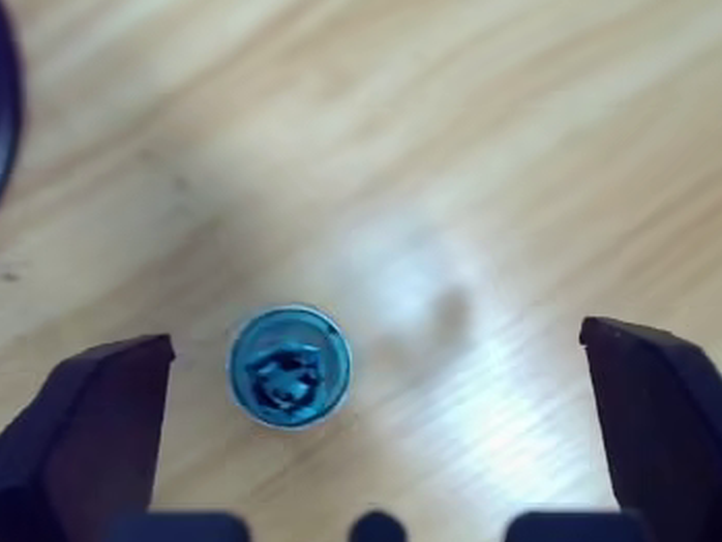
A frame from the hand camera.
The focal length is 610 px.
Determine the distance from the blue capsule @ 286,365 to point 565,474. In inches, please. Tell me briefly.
roughly 3.7 inches
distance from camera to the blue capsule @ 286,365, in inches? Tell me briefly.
Roughly 6.3 inches from the viewpoint.
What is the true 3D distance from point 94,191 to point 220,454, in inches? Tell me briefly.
It's about 3.2 inches.
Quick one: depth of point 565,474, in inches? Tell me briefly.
I'd say 7.2 inches.
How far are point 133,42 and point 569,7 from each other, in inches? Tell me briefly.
That's roughly 4.7 inches.
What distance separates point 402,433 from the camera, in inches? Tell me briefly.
Its depth is about 7.1 inches.
